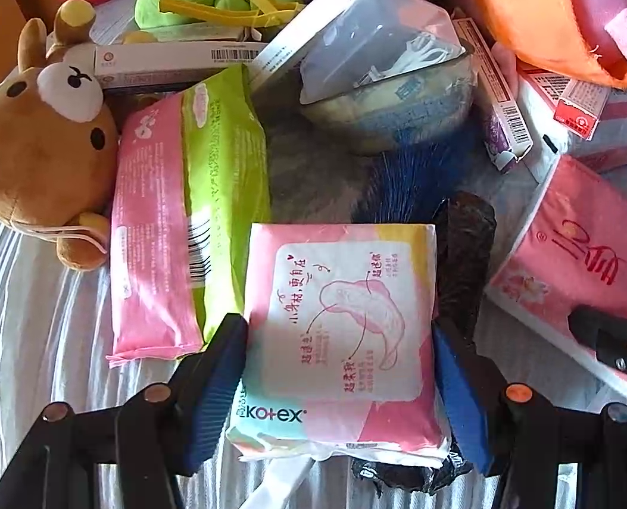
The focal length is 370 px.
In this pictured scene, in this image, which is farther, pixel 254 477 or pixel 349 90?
pixel 349 90

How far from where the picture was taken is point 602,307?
12.5cm

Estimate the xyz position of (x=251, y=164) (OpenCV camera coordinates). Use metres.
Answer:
(-0.035, -0.049, 0.196)

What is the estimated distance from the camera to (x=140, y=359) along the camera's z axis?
180mm

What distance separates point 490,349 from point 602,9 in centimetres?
17.5

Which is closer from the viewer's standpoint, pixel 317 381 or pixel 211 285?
pixel 317 381

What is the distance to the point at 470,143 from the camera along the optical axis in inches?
8.31

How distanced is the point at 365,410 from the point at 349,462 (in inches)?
2.84

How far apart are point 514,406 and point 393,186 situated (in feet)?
0.497

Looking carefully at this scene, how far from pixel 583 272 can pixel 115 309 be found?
0.237 metres

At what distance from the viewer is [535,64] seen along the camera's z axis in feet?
0.509

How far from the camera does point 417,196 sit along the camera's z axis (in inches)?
7.63

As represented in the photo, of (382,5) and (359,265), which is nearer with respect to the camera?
(359,265)

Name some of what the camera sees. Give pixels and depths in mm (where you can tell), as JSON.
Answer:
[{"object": "Kotex pad pack", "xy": [341, 343], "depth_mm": 107}, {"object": "black bag", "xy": [461, 254], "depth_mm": 159}, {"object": "striped tablecloth", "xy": [8, 361]}]

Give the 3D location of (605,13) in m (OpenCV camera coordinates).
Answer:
(0.131, -0.106, 0.097)

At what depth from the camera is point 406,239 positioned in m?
0.116

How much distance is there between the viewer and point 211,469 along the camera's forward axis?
0.153 m

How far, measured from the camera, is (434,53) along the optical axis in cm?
16.3
